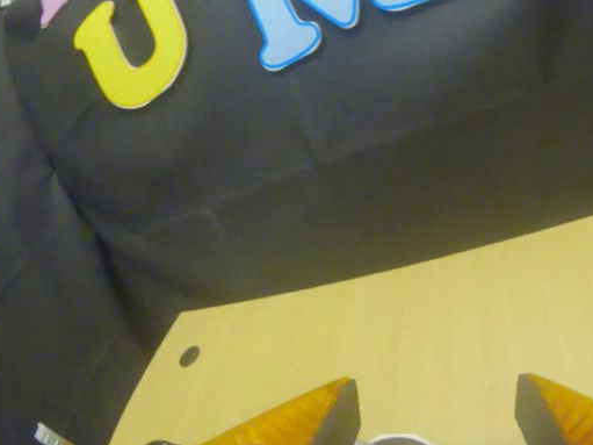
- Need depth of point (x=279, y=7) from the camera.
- approximately 49.0 centimetres
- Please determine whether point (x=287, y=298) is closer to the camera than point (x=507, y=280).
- no
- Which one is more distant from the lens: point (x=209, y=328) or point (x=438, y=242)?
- point (x=209, y=328)
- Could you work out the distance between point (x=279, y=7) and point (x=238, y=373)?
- approximately 64.1 centimetres
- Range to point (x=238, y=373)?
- approximately 56.0 centimetres
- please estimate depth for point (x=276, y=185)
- approximately 64.0 centimetres
